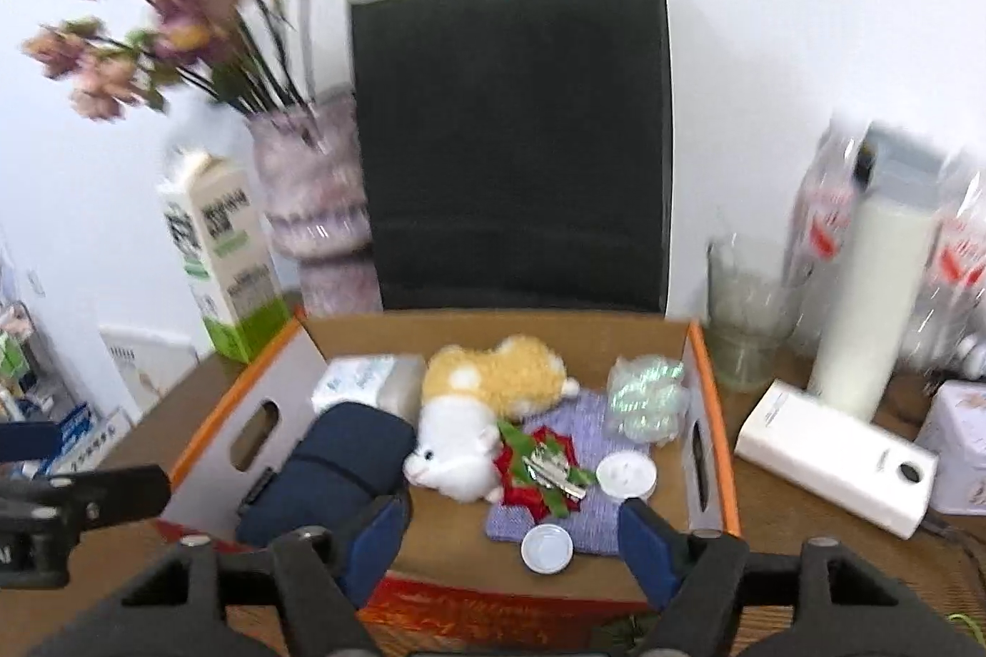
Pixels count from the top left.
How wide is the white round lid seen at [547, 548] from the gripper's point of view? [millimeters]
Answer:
approx. 30 millimeters
